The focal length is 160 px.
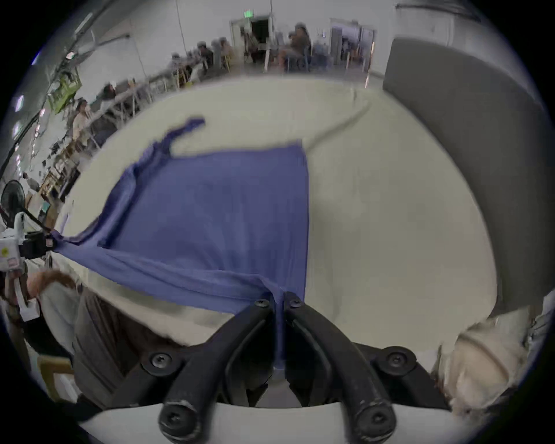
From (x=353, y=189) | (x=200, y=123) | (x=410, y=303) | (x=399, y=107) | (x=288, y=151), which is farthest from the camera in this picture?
(x=399, y=107)

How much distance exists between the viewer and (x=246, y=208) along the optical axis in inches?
9.28

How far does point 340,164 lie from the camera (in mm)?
339

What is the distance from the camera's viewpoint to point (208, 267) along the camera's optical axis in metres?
0.225

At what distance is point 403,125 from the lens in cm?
47.4

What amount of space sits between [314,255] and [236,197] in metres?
0.146

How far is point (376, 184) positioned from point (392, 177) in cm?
6.5

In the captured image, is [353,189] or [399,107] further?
[399,107]

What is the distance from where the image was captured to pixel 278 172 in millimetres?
310

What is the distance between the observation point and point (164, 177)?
11.23 inches

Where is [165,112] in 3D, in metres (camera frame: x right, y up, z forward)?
(-0.650, 0.638, 0.662)

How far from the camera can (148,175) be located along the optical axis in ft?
1.152

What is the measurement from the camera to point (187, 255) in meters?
0.236

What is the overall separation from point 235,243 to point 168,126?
2.195 feet

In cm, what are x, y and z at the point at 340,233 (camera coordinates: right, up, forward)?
(10.3, -1.9, 25.5)

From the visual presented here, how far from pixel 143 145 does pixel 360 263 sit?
2.639ft

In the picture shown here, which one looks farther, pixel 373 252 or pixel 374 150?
pixel 374 150

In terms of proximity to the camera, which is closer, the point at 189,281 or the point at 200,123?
the point at 189,281

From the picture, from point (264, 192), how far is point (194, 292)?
193 millimetres

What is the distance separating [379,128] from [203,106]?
0.754m

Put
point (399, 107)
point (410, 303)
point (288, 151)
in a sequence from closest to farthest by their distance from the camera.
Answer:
point (410, 303) → point (288, 151) → point (399, 107)

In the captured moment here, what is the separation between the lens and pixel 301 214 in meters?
0.264

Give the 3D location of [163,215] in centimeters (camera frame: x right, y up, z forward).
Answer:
(-22.9, 1.3, 27.8)
